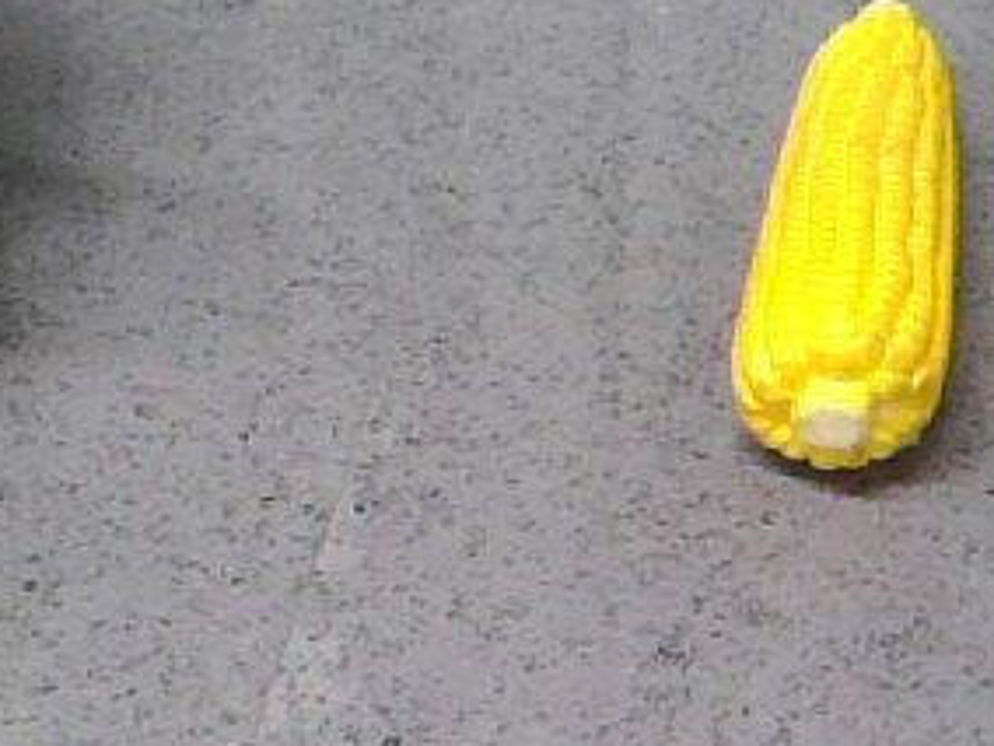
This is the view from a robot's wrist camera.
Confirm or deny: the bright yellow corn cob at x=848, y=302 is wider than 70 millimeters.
no
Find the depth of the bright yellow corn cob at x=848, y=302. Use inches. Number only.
15.5
